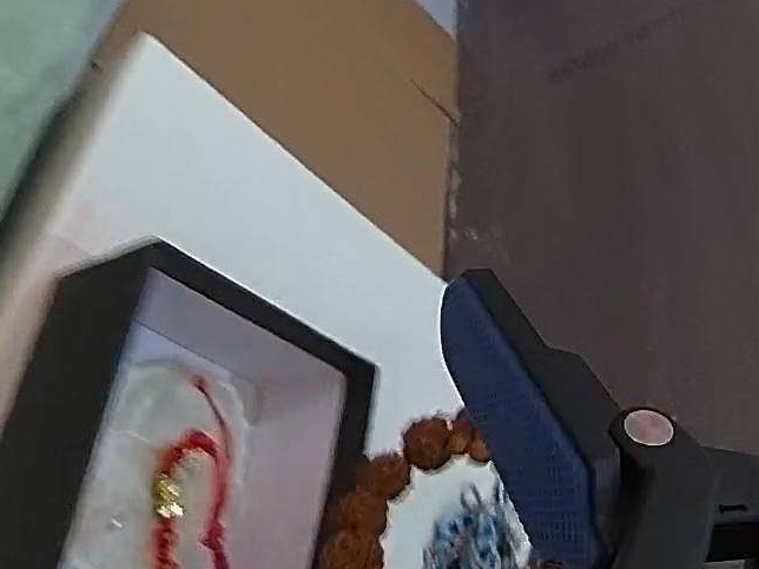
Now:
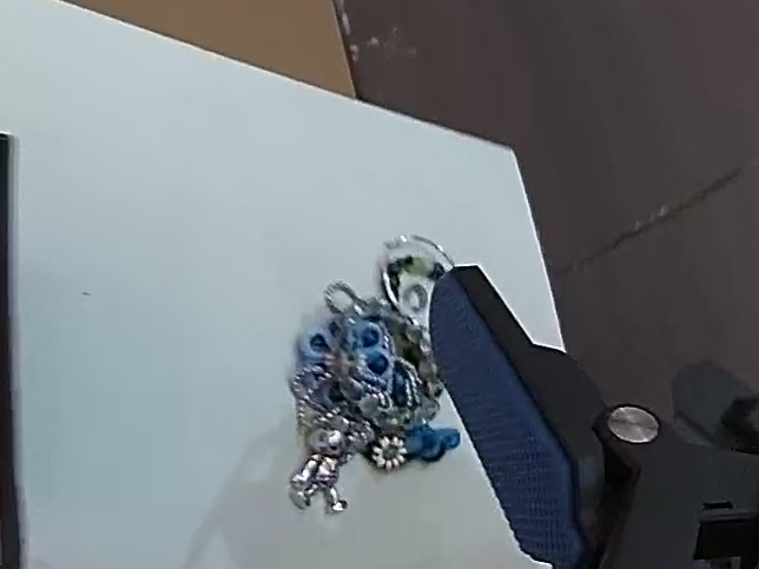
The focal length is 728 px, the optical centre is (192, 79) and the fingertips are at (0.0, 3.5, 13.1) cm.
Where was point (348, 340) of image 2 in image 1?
[476, 531]
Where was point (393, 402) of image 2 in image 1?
out of view
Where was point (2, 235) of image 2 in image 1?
[349, 434]
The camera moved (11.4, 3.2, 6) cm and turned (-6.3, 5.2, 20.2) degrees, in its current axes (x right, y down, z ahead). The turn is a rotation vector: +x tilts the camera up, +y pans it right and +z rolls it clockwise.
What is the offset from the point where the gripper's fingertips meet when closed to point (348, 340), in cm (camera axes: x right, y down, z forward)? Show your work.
In image 1: (476, 531)
Lens distortion: too large to triangulate
Estimated depth ≈ 25.7 cm
Right of the camera ≈ 5.9 cm
Down from the camera ≈ 9.8 cm
Offset = (right, down, depth) - fingertips = (5.9, 9.8, 25.7) - (0.0, 3.5, 13.1) = (5.9, 6.3, 12.6) cm
Between the fingers? no
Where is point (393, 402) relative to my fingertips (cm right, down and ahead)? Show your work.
In image 1: out of view, so can't triangulate
Estimated depth ≈ 26.0 cm
Right of the camera ≈ 7.9 cm
Down from the camera ≈ 12.8 cm
Offset = (right, down, depth) - fingertips = (7.9, 12.8, 26.0) - (0.0, 3.5, 13.1) = (7.9, 9.3, 12.9) cm
Between the fingers? no
